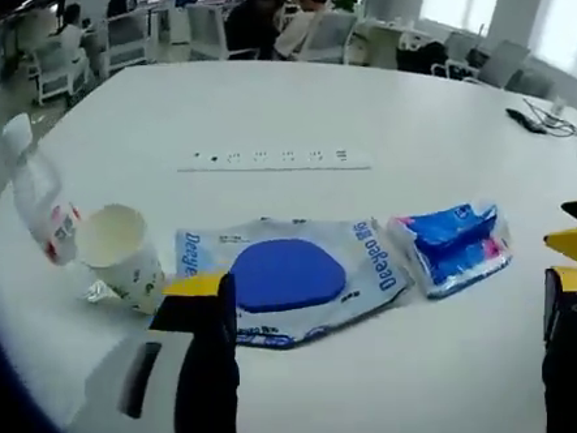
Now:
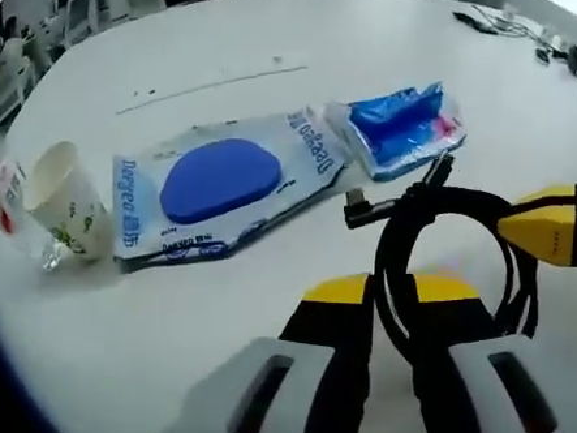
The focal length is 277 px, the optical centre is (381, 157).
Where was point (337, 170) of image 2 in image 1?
[399, 290]
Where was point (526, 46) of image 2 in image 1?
[572, 146]
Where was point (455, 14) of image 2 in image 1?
[507, 111]
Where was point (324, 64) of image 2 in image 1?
[387, 166]
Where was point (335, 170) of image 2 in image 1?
[397, 289]
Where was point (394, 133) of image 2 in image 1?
[450, 254]
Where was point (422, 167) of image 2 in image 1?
[471, 286]
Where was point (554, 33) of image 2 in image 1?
out of view
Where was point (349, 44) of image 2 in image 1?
[410, 145]
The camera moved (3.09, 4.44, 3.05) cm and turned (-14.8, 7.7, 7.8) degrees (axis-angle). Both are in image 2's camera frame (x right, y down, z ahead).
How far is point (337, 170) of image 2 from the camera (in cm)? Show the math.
In image 1: (399, 290)
Lens distortion: too large to triangulate
Depth by eye ≈ 21.7 cm
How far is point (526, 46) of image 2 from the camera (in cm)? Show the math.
In image 1: (572, 146)
Lens distortion: too large to triangulate
Depth by eye ≈ 76.2 cm
